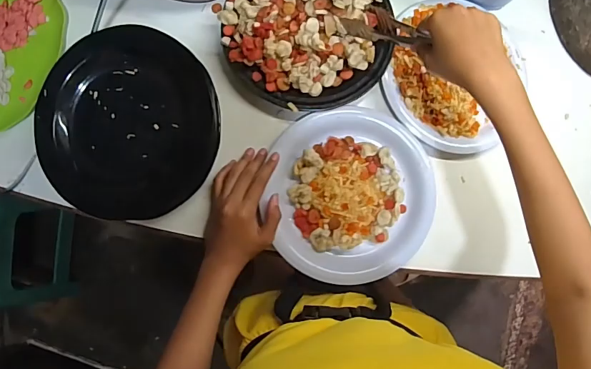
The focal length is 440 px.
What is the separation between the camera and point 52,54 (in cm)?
55.1

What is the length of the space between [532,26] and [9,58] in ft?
2.704

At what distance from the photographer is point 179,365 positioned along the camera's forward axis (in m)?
0.398

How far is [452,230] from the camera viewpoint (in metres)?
0.568

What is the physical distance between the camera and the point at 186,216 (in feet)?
1.819

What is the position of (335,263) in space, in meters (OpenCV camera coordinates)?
(0.048, 0.099, 0.543)

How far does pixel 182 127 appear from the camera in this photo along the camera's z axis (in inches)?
19.70

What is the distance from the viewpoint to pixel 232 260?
19.92 inches

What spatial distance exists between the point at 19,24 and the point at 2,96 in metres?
0.110

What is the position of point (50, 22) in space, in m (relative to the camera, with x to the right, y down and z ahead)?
(-0.368, -0.226, 0.544)

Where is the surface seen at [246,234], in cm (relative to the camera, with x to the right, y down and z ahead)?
(-5.7, 5.9, 51.0)

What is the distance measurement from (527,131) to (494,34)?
0.101m

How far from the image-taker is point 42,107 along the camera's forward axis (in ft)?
1.552

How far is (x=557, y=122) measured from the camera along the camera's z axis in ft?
1.920

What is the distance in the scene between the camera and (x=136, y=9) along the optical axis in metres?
0.573
